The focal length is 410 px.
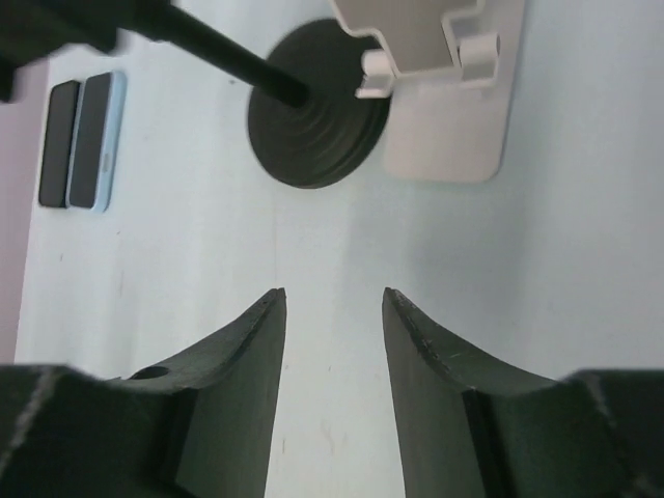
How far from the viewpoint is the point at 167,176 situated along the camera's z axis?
0.370m

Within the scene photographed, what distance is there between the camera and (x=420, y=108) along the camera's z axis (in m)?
0.231

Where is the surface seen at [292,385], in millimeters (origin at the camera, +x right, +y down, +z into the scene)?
(-30, 90, 274)

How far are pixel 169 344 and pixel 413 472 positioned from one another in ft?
0.996

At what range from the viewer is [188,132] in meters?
0.358

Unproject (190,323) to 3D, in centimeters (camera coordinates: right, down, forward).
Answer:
(-12.2, 6.0, 33.8)

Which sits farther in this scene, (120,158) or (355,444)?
(120,158)

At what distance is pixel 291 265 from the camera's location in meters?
0.282

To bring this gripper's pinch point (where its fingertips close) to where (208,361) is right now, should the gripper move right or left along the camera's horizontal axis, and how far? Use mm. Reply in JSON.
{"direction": "left", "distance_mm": 25}

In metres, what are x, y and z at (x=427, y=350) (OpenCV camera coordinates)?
(0.020, 0.022, 0.089)

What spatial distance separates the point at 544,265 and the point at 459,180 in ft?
0.202

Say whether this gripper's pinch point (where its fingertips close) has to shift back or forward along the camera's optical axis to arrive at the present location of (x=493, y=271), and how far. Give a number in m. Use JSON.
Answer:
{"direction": "forward", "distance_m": 0.058}

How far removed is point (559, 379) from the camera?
0.614 feet

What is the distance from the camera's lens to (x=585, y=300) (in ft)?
0.603

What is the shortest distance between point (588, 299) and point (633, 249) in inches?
1.11

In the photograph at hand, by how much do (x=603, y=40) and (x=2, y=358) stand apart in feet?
2.441

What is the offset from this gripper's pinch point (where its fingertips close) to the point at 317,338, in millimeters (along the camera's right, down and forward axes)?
(-11, 40, 116)

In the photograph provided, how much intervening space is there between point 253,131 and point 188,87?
118 millimetres

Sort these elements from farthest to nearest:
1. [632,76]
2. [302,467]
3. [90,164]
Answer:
1. [90,164]
2. [302,467]
3. [632,76]

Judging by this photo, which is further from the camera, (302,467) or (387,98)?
(302,467)

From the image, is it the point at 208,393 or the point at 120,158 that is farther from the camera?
the point at 120,158

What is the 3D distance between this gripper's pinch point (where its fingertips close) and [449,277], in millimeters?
94

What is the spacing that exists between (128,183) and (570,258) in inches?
15.53

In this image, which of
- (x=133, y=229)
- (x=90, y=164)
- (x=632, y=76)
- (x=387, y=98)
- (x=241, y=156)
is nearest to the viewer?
(x=632, y=76)

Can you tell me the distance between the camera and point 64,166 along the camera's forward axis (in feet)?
1.518

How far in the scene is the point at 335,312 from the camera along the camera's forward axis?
10.18 inches

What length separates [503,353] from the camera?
20.2 centimetres
